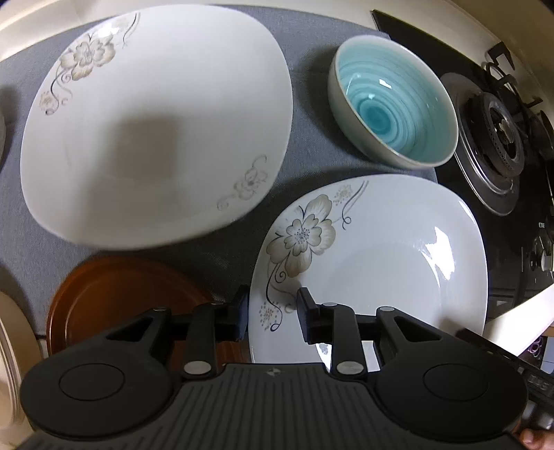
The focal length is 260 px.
What depth would a depth sensor at the camera report for the point at 94,182? In cm, please.
Answer:
~14.8 centimeters
Is the point at 371,182 less than 8 centimeters away from where the picture was taken? True or false?
Answer:
false
how far between the point at 60,218 and the point at 340,369
In cm, please.
Answer:
~18.6 centimeters
How far from the camera would you say the point at 128,114 is? In cm, please.
Answer:
~15.7 centimeters
What distance separates the point at 350,429 from the camera? In cm, please.
Answer:
~3.9 centimeters
Which of the point at 373,243 and the point at 340,369 is at the greater distance from the camera?
Answer:
the point at 373,243
Estimate the distance from the camera to the point at 60,218. In cm, please.
Answer:
~13.4 centimeters
Determine the distance from the point at 128,114 to the point at 373,243. In cm, please.
Answer:
~20.4 centimeters
